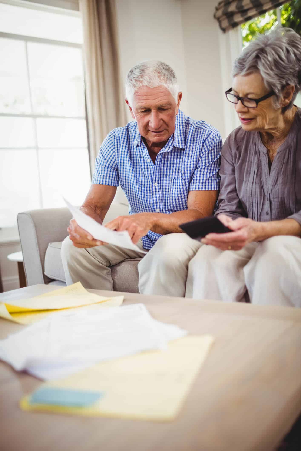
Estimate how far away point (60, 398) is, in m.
0.458
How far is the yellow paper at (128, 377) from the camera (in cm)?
49.2
